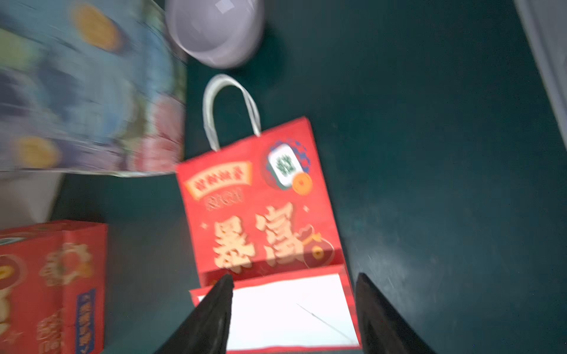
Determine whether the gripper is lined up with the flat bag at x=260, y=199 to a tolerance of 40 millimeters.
No

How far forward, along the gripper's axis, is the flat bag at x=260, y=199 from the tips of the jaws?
161 millimeters

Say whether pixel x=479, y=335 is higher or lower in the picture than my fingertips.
Lower

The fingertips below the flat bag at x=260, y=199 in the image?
Yes

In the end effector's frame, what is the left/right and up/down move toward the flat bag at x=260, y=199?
Left 42 millimeters; down 61 millimeters

